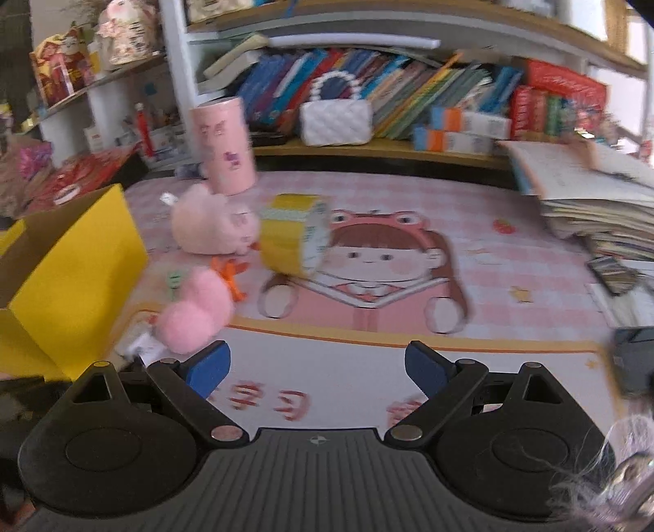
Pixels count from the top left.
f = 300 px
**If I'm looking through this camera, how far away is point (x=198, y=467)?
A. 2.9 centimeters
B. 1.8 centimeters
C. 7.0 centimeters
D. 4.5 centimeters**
D. 4.5 centimeters

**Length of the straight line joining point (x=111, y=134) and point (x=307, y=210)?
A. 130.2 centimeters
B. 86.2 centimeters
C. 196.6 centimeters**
B. 86.2 centimeters

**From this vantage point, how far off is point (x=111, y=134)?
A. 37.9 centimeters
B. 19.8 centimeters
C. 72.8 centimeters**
C. 72.8 centimeters

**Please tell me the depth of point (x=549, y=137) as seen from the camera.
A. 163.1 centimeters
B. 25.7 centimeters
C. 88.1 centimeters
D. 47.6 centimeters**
D. 47.6 centimeters

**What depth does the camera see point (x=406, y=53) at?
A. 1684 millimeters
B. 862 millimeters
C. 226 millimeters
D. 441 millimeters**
D. 441 millimeters

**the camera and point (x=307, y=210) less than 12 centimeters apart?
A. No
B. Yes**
A. No

